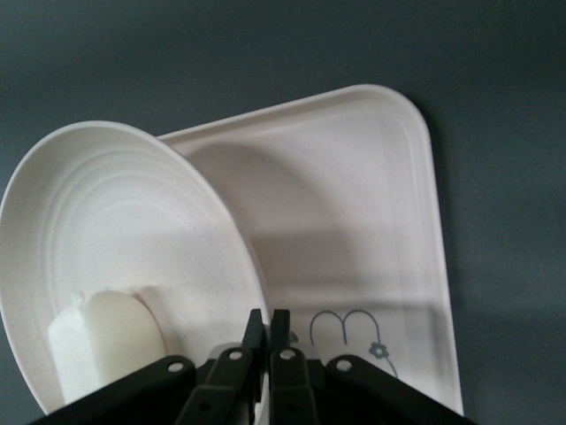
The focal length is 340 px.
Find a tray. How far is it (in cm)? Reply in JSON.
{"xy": [354, 222], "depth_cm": 19.6}
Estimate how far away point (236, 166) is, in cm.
22.0
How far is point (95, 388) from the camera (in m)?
0.172
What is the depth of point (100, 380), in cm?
17.2
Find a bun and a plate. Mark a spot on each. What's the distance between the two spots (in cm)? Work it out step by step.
Bun: at (102, 340), depth ~ 17.5 cm
Plate: at (116, 222), depth ~ 18.6 cm
Difference across the image ~ 6.0 cm
Depth difference = 18.6 - 17.5 = 1.1 cm
Distance = sqrt(difference across the image**2 + depth difference**2) = sqrt(6.0**2 + 1.1**2) = 6.1 cm
